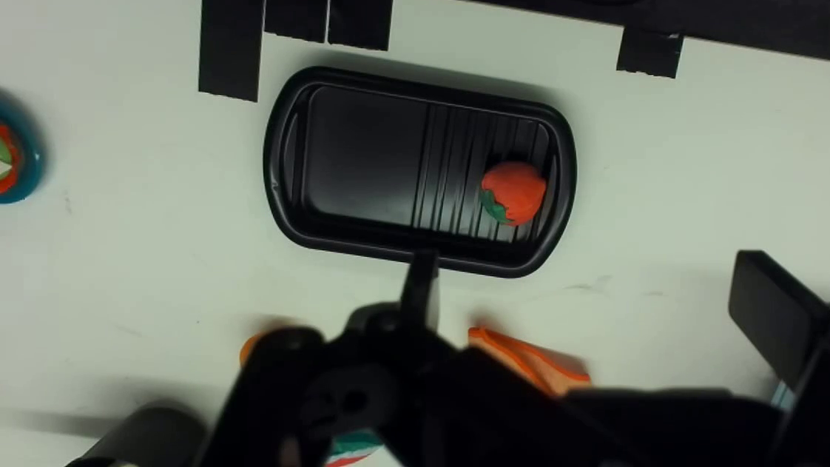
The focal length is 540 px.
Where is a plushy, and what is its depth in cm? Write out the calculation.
Location: (514, 190)
Edges: (480, 186), (543, 200)
Span in the image = sqrt((543 - 480)^2 + (200 - 186)^2) = 65 px
Physical span: about 5.1 cm
Depth = focal length * physical span / span in the image = 540 * 5.1 / 65 = 42.4 cm
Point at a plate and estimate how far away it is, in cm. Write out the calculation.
Location: (362, 155)
Edges: (263, 148), (573, 200)
Span in the image = sqrt((573 - 263)^2 + (200 - 148)^2) = 314 px
Physical span: about 25.8 cm
Depth = focal length * physical span / span in the image = 540 * 25.8 / 314 = 44.4 cm
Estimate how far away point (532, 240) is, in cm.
47.3
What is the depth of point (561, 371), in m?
0.508
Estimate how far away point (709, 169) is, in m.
0.471
